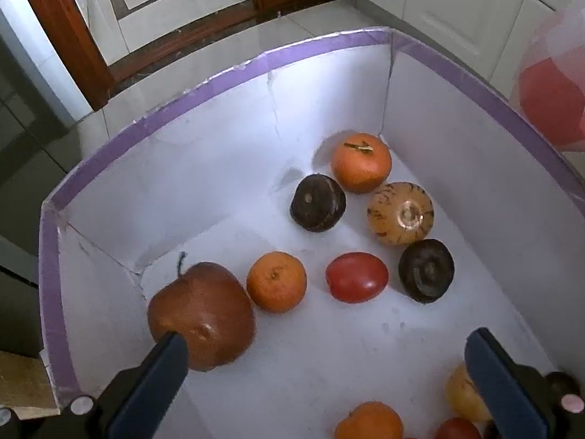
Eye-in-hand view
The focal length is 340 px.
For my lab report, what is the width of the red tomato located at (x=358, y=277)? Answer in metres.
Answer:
0.039 metres.
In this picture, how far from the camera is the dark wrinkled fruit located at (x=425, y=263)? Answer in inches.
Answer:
8.4 inches.
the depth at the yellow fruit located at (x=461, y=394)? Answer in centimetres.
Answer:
17.7 centimetres.
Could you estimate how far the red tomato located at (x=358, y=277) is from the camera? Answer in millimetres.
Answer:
210 millimetres.
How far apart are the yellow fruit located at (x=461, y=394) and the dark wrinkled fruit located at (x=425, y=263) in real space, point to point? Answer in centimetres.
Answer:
8.8 centimetres.
